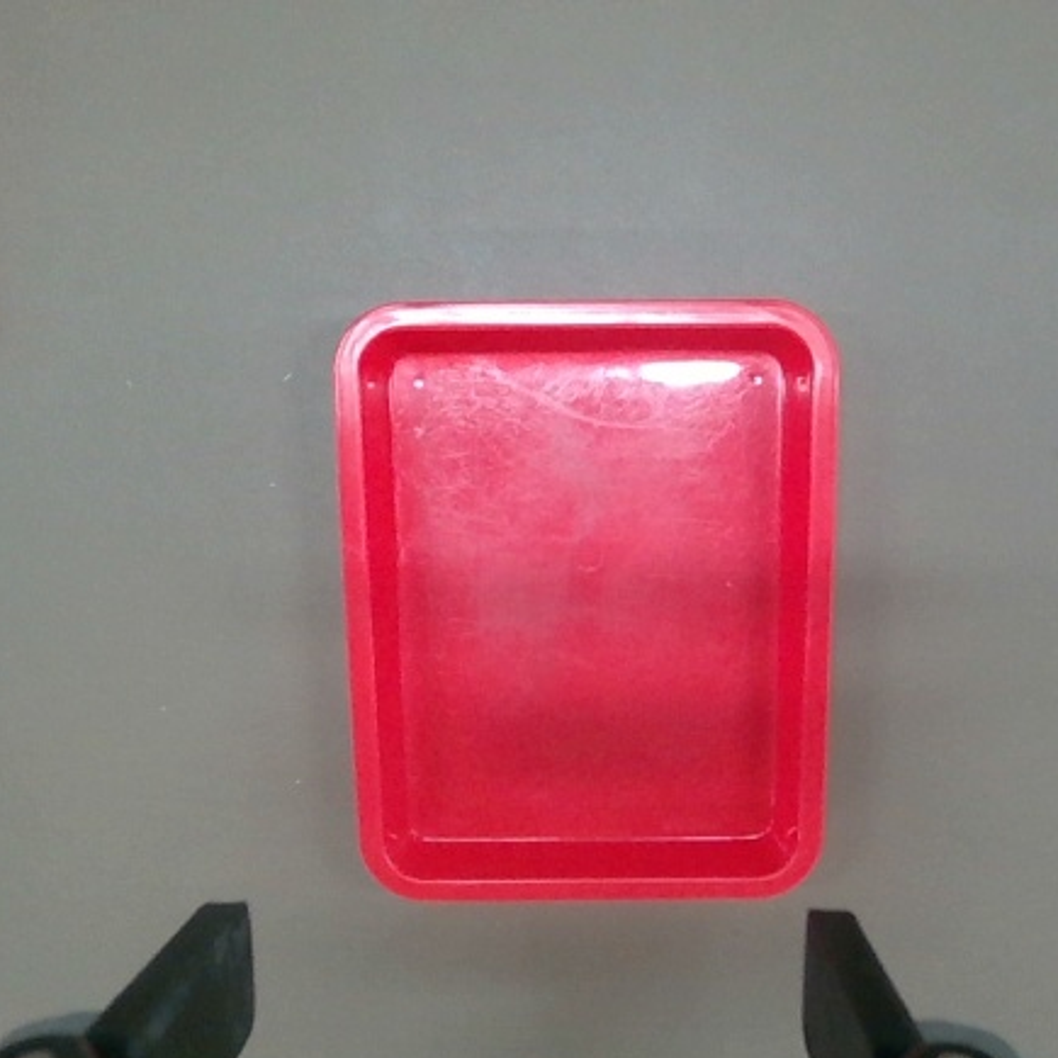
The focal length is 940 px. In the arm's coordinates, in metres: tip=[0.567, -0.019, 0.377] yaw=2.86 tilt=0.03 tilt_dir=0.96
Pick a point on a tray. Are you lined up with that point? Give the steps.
Tray: pixel (582, 611)
Where the gripper would land: (579, 599)
Error right in the picture ≈ 0.001 m
Error up in the picture ≈ -0.008 m
Picture right, in the arm's axes = (cos(yaw), sin(yaw)) = (cos(2.86), sin(2.86)) = (-0.961, 0.278)
Picture up, in the arm's axes = (-sin(yaw), cos(yaw)) = (-0.278, -0.961)
Move = error right * picture right + error up * picture up = 0.001 * (-0.961, 0.278) + (-0.008) * (-0.278, -0.961) = (0.001, 0.008) m
Goal = tip + move = (0.567, -0.019) + (0.001, 0.008) = (0.568, -0.011) m
Length of the move = sqrt(0.001^2 + 0.008^2) = 0.008 m
Lined up (within 0.02 m)? 0.008 < 0.02, so yes
